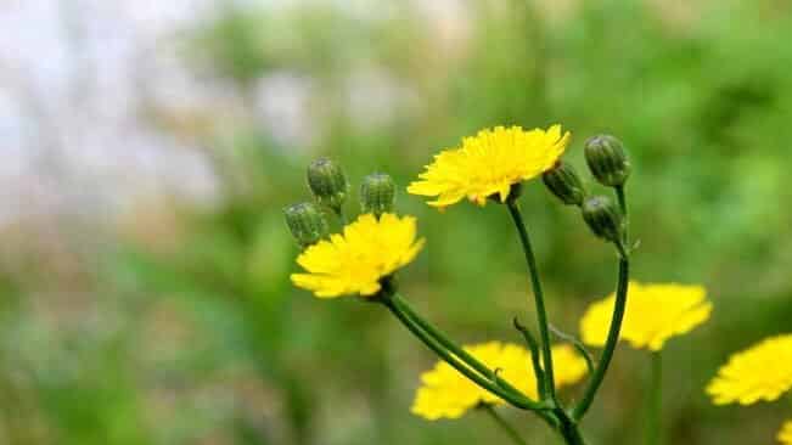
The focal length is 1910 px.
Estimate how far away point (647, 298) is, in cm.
30.8
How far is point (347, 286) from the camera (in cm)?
25.5
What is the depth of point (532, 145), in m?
0.264
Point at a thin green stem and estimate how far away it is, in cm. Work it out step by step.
Pixel: (537, 302)
Edges: (515, 200), (556, 404)
Apparent size = sqrt((556 - 515)**2 + (404 - 200)**2) = 208 px
True size ~ 2.9 cm
Distance = focal length * true size / apparent size = 1910 * 2.9 / 208 = 26.6 cm
